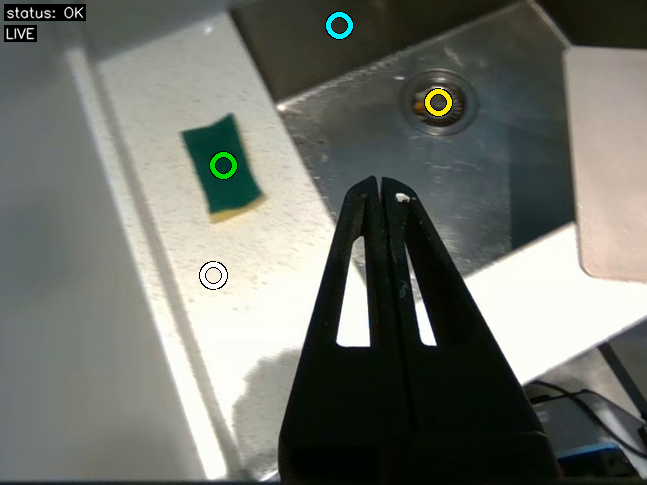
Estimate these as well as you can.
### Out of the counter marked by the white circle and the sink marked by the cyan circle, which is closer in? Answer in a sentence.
Comparing how far the counter marked by the white circle and the sink marked by the cyan circle are from the camera, the nearer is the counter.

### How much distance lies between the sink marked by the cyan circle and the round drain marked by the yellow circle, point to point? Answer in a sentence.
The direct distance between the sink marked by the cyan circle and the round drain marked by the yellow circle works out to 20.0 centimeters.

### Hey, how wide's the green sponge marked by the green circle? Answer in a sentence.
In reality, the green sponge marked by the green circle is 5.0 centimeters wide.

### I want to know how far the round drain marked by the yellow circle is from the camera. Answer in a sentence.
From where the picture was taken, the round drain marked by the yellow circle is about 79.4 centimeters away.

